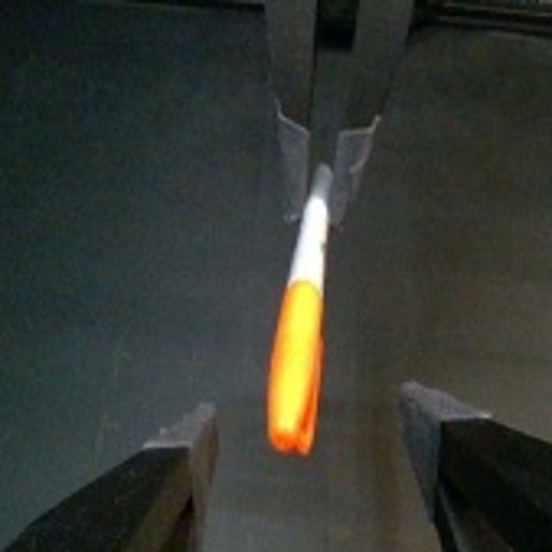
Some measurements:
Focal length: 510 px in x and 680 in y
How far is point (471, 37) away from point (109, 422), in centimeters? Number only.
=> 48.6
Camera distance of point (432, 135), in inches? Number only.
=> 19.0
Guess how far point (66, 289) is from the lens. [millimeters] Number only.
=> 386
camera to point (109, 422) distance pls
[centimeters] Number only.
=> 33.0
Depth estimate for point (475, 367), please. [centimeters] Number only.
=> 35.4
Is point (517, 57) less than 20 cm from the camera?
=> No.
